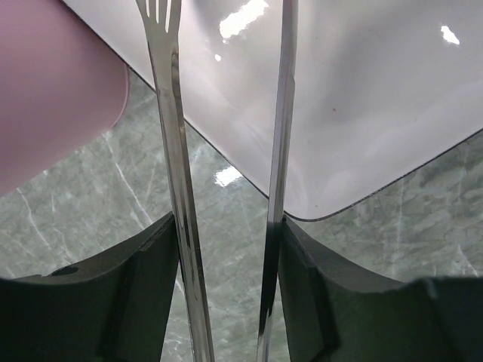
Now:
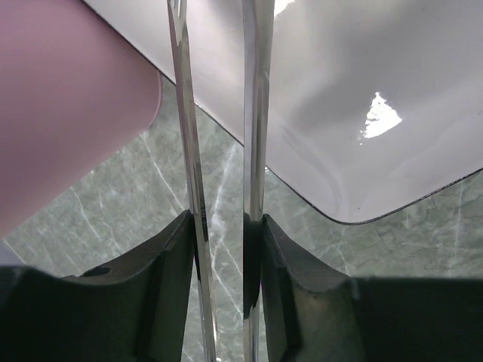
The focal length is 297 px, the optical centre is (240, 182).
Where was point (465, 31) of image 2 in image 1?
[402, 51]
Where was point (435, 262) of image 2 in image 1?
[381, 257]
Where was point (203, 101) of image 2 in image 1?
hidden
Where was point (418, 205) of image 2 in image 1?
[367, 204]
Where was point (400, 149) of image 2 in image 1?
[352, 151]
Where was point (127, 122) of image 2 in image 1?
[93, 117]
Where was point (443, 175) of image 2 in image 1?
[387, 173]
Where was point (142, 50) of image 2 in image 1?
[113, 46]
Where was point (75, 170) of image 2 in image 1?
[37, 162]
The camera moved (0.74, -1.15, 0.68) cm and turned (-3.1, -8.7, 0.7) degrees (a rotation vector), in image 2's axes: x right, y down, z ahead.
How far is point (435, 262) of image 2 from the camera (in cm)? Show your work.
In image 1: (381, 257)
Lens distortion: small
Without the rotation = (381, 257) rotated by (3.1, 8.7, -0.7) degrees = (440, 244)
Parallax in y = 244 - 262 = -18 px
Pixels from centre = 244 - 182 = 62 px
Depth = (focal length * move down - pixels from centre * move ahead) / parallax = (297 * (-1.15) - 62 * 0.68) / (-18) = (-341.55 - 42.16) / (-18) = -383.71 / (-18) = 21.3 cm
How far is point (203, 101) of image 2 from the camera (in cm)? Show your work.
In image 1: hidden, so can't triangulate
Depth ~ 16.5 cm
